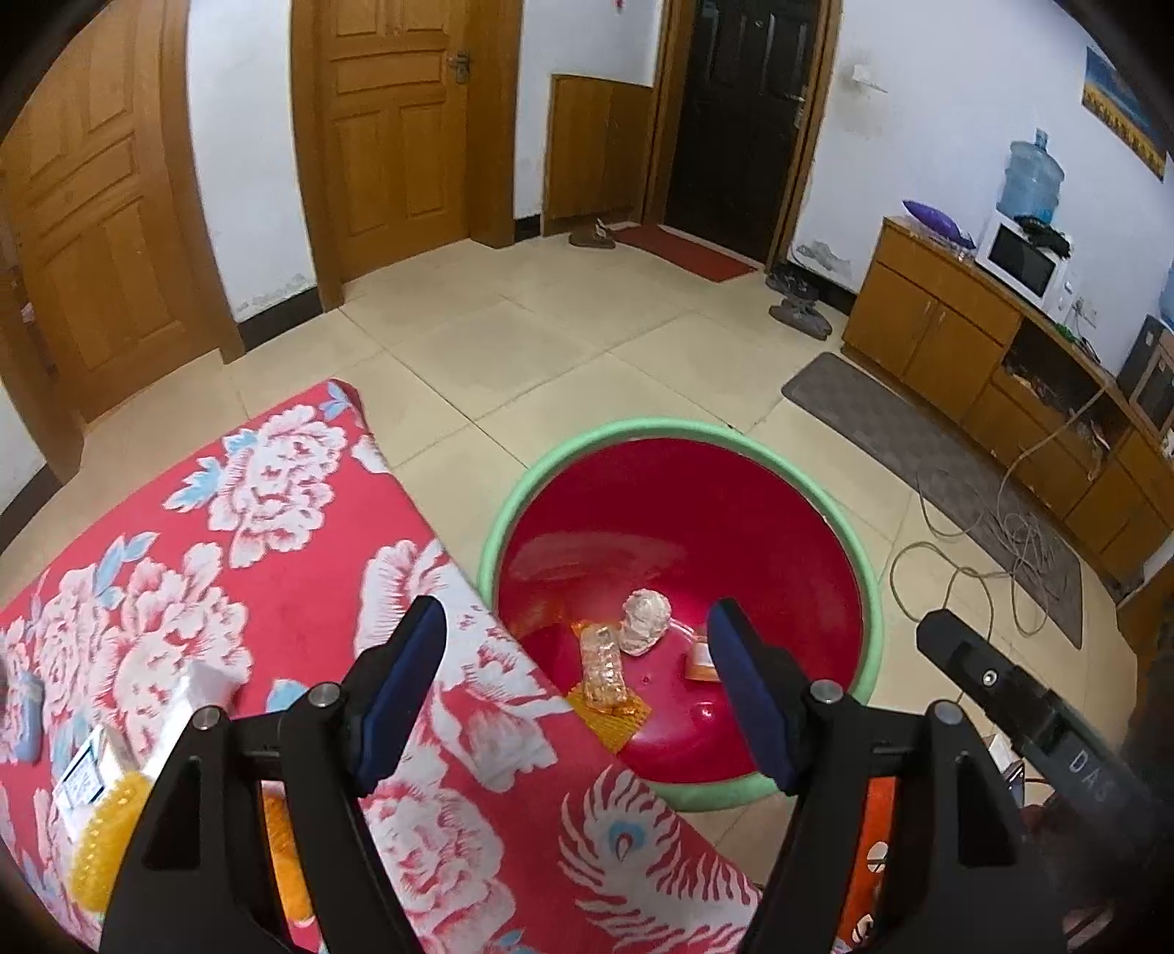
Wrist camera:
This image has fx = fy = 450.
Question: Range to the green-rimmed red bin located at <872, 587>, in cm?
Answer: 22.8 centimetres

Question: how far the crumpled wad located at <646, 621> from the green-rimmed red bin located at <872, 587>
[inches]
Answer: 9.6 inches

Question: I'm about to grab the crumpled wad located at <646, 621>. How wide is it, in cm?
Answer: 4.9 centimetres

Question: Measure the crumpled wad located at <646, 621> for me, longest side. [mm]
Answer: 69 millimetres

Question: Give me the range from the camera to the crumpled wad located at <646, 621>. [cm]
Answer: 43.1 centimetres

